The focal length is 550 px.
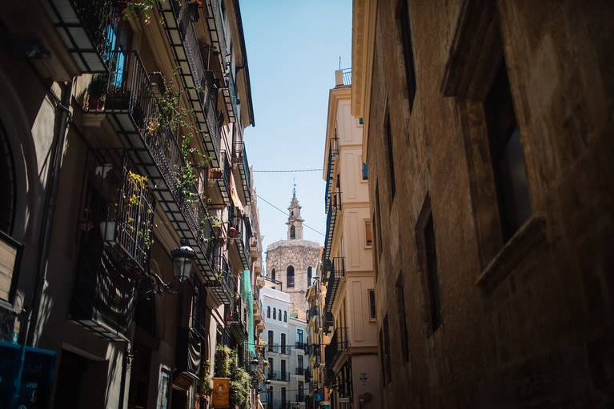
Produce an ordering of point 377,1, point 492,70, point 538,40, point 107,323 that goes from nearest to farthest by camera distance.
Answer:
point 538,40, point 492,70, point 107,323, point 377,1

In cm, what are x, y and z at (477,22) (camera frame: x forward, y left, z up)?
(484, -151, 161)

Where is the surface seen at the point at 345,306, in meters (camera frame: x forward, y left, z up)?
(27.89, -1.96, -5.22)

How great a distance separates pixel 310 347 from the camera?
71312 mm

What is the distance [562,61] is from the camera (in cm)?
317

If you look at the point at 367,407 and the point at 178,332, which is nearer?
the point at 178,332

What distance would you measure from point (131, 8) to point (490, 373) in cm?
843

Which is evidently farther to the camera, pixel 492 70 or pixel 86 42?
pixel 86 42

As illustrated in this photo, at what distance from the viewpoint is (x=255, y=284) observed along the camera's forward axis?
47344 mm

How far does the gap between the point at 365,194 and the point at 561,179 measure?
78.8 ft

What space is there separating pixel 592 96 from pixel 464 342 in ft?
12.6

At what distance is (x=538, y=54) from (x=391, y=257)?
395 inches

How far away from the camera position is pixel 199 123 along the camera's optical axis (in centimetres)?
1521

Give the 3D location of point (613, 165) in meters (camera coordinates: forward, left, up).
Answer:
(2.67, -1.49, 0.19)

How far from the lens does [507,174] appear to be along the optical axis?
497 centimetres

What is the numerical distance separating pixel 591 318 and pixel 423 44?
5.38 meters

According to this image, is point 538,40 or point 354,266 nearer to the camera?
point 538,40

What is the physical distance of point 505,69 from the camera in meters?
5.03

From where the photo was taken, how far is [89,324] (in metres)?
8.10

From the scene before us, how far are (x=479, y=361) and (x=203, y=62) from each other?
14961mm

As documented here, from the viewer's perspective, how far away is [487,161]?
17.4 feet

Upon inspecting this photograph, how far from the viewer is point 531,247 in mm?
3818

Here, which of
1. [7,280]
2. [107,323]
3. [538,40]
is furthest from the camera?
[107,323]
